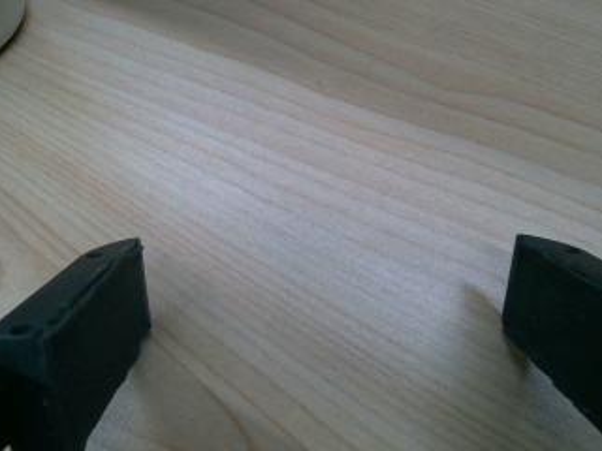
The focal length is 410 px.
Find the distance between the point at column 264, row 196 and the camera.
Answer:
The depth is 0.116 m.
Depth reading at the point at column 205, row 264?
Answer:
The point at column 205, row 264 sits about 0.105 m away.
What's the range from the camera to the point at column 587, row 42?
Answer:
It's about 0.150 m away.
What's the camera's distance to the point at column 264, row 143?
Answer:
Close to 0.124 m.
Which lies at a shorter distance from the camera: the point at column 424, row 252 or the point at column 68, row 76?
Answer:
Going with the point at column 424, row 252.
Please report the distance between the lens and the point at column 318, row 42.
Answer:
Depth: 0.146 m.
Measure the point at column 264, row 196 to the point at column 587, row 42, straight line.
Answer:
Close to 0.133 m.
